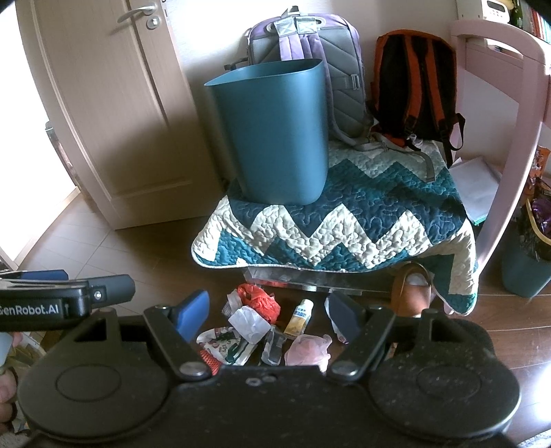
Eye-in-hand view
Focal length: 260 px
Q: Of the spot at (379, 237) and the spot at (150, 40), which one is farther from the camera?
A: the spot at (150, 40)
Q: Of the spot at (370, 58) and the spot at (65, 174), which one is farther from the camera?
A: the spot at (65, 174)
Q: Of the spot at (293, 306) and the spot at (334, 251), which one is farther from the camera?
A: the spot at (293, 306)
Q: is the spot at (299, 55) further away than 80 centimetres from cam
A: no
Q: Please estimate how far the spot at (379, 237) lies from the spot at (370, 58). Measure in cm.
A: around 58.6 centimetres
